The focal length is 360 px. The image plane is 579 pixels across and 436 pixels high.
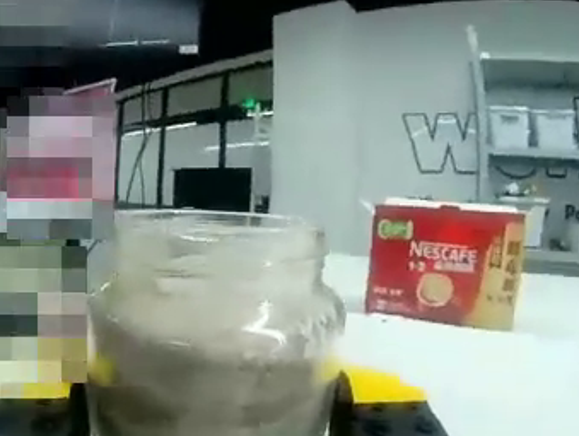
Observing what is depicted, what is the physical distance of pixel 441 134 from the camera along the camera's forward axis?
2.54 meters

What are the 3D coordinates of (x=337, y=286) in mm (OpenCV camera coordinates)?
(103, 143, 750)

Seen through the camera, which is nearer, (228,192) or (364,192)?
(364,192)

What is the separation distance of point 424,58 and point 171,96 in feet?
10.55

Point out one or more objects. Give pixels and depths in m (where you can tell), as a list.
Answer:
- clear glass cup (209,347)
- coffee box (448,264): 0.503 m

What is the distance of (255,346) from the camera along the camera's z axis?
0.07m

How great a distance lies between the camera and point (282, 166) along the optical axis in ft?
9.49

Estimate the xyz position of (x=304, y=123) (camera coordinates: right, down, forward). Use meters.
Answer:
(0.137, -0.739, 2.811)

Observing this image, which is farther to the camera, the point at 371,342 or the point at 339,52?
the point at 339,52

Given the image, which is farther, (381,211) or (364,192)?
(364,192)

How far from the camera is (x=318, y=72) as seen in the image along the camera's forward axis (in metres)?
2.74

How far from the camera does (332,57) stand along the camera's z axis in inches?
106.05

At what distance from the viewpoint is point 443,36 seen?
2456 millimetres

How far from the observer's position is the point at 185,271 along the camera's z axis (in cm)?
7.3

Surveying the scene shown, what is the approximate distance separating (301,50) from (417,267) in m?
2.69

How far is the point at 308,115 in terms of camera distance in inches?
110.04

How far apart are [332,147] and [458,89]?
1.13 meters

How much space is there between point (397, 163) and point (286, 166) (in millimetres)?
892
